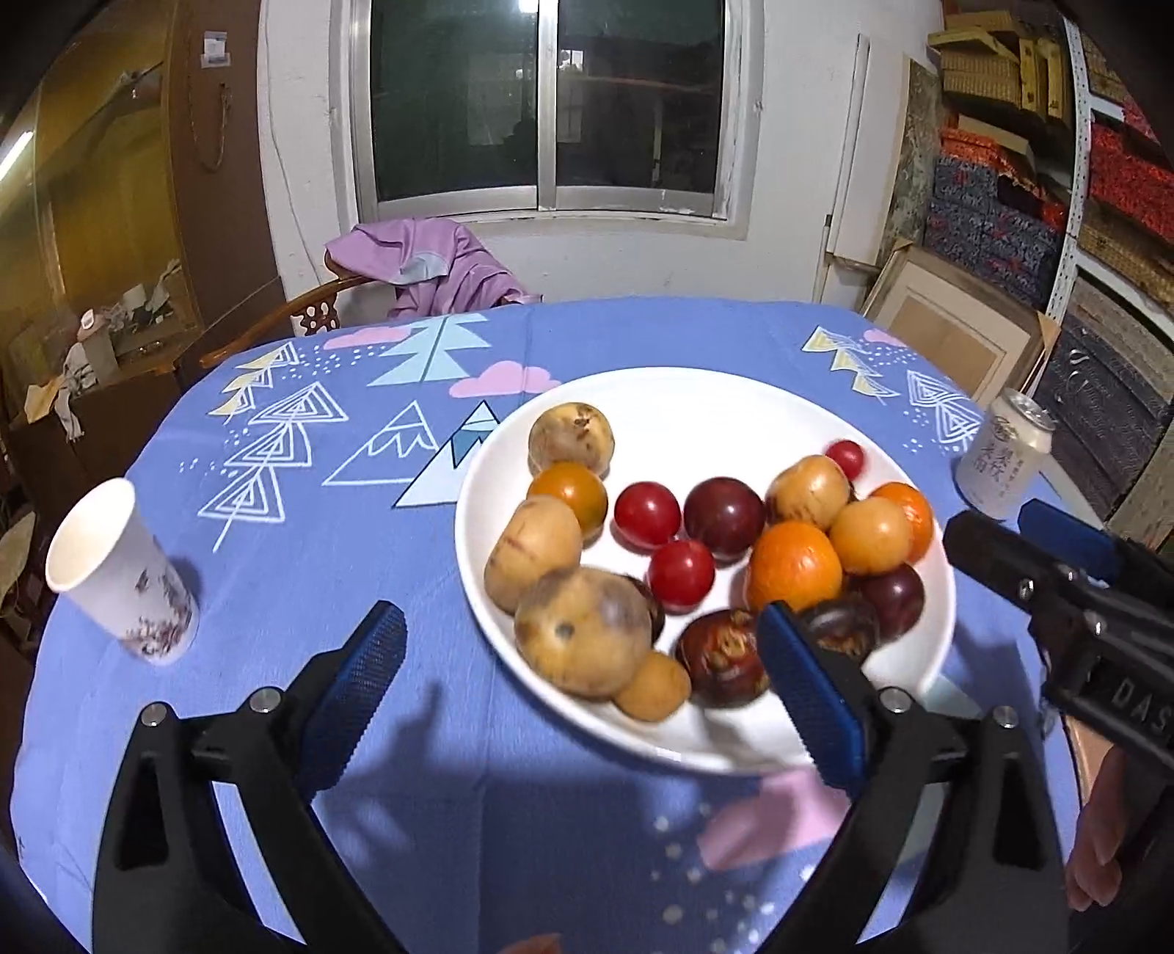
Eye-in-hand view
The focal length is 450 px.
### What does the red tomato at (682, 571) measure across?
29 mm

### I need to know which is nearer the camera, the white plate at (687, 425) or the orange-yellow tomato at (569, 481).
the orange-yellow tomato

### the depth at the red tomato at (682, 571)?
179 mm

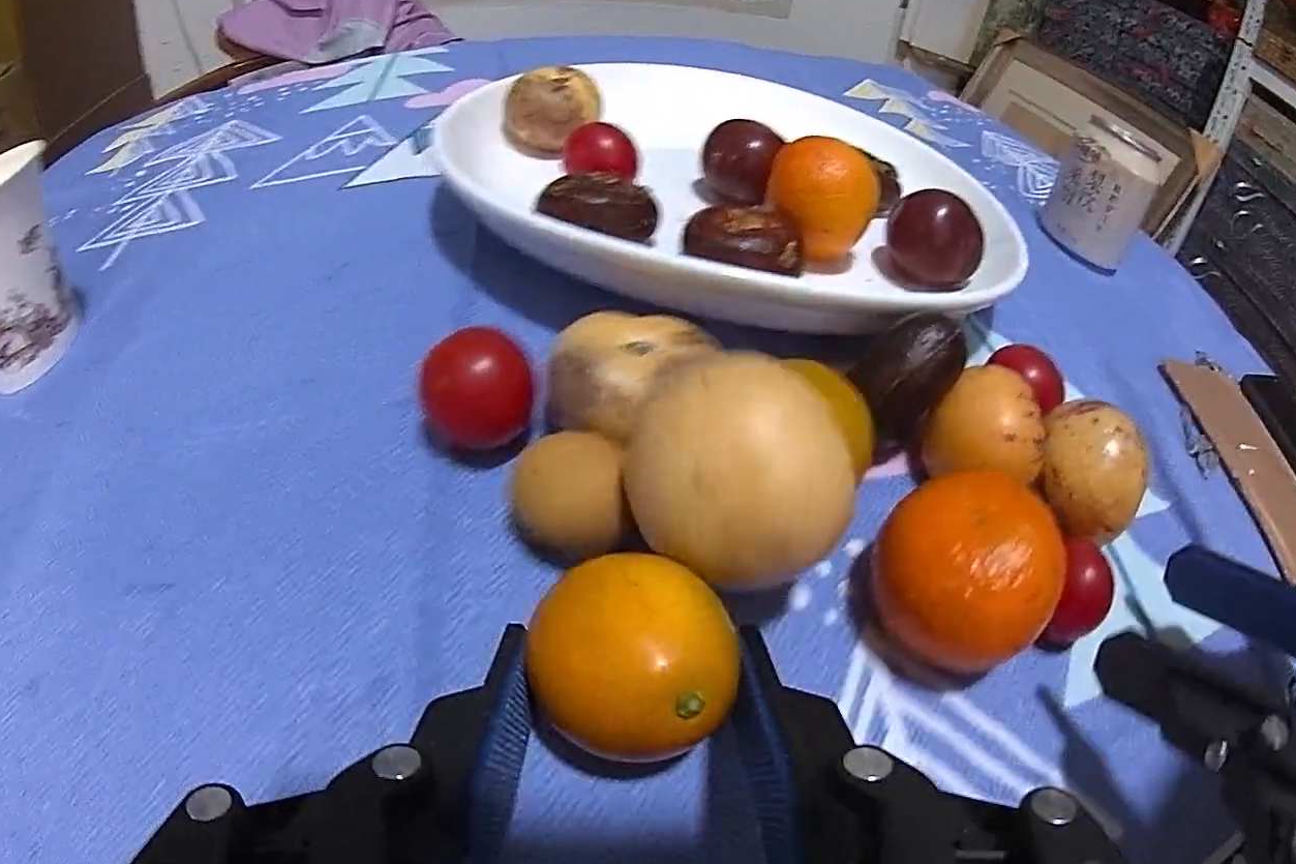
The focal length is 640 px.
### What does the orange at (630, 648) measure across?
36 mm

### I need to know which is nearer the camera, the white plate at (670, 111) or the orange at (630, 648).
the orange

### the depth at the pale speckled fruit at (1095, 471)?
136 mm

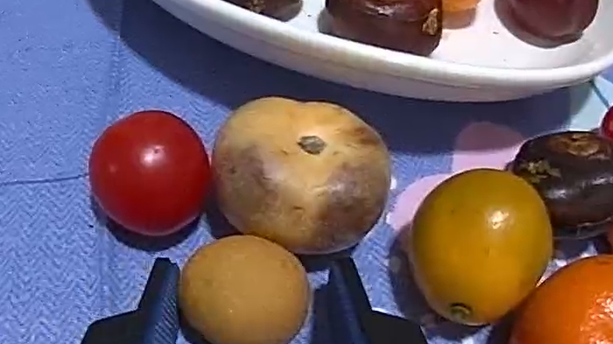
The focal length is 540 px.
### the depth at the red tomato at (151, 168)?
123 mm

